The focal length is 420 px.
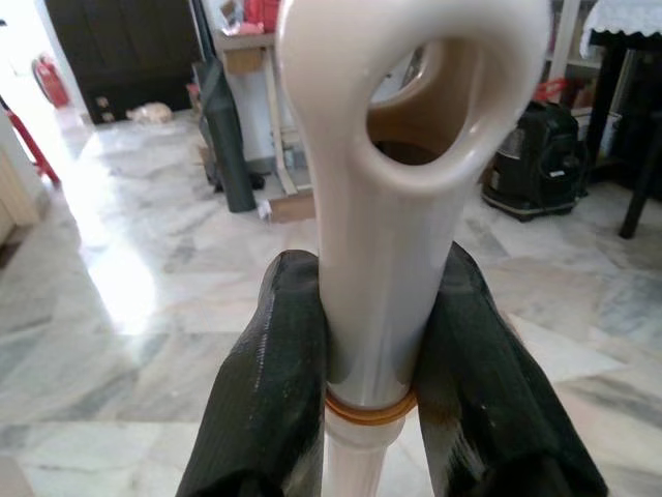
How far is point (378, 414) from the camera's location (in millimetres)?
90

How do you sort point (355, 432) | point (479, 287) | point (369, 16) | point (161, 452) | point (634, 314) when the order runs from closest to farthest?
point (369, 16) → point (479, 287) → point (355, 432) → point (161, 452) → point (634, 314)

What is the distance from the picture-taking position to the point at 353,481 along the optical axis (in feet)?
0.42

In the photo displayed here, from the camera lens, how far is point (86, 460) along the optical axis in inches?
36.92

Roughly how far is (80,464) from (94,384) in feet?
0.73

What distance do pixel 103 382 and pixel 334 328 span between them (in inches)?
49.30

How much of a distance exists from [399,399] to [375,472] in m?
0.05

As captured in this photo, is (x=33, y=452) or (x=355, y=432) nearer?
(x=355, y=432)

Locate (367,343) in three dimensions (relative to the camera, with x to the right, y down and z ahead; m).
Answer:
(0.006, 0.017, 0.074)

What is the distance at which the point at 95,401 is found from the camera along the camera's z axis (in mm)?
1063

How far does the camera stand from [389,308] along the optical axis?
68mm

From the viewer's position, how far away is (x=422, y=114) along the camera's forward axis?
0.07m

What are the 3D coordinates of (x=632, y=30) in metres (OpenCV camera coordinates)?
(0.945, -0.688, 1.346)

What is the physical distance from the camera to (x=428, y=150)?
0.221 ft

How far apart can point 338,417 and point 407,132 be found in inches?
2.45

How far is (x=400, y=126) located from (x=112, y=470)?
1104 mm

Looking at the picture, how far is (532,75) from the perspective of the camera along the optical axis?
60mm

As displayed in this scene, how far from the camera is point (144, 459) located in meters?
0.93

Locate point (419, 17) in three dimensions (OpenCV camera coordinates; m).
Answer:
(0.011, -0.031, 0.056)

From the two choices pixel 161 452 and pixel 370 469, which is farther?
pixel 161 452

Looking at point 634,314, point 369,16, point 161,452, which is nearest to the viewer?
point 369,16

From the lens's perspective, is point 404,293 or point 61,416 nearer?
point 404,293
